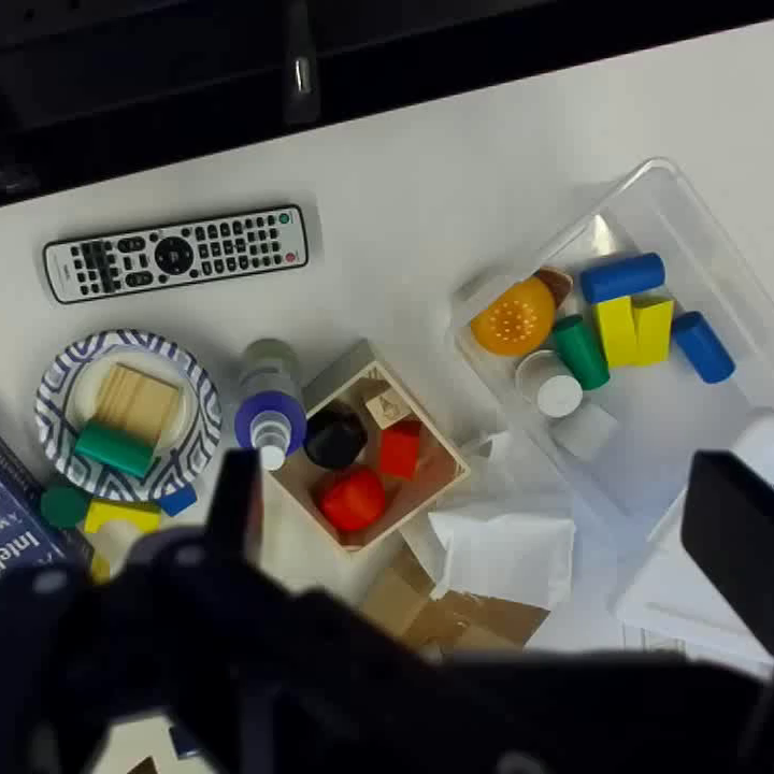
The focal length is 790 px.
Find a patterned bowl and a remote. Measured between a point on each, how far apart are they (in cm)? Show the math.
Patterned bowl: pixel (180, 460), depth ~ 65.7 cm
Remote: pixel (199, 251), depth ~ 60.7 cm
Offset in the image plane ~ 16.8 cm
Depth offset = 65.7 - 60.7 = 5.0 cm
Straight-line distance = sqrt(offset in the image plane**2 + depth offset**2) = sqrt(16.8**2 + 5.0**2) = 17.5 cm
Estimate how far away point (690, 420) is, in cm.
72.8
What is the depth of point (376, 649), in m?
0.088
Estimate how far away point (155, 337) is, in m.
0.620
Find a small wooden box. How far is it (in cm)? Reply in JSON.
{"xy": [346, 383], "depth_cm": 61.3}
